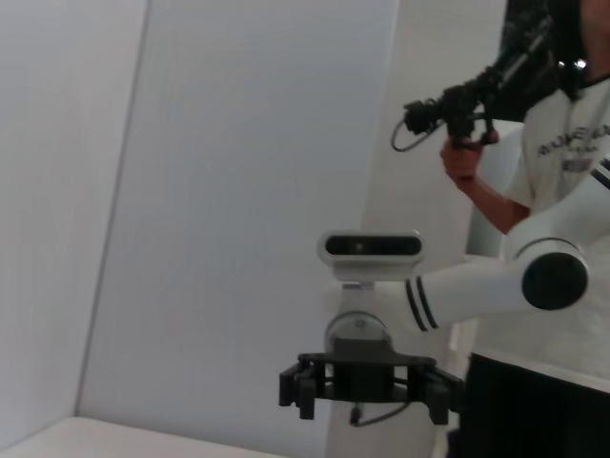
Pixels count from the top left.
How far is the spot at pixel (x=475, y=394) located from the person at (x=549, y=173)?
I get 18.7 in.
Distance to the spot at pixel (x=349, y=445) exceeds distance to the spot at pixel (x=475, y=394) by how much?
Around 25.8 in, I think.
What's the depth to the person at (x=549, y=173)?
Roughly 47.4 in from the viewpoint.
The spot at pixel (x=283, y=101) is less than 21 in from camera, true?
no
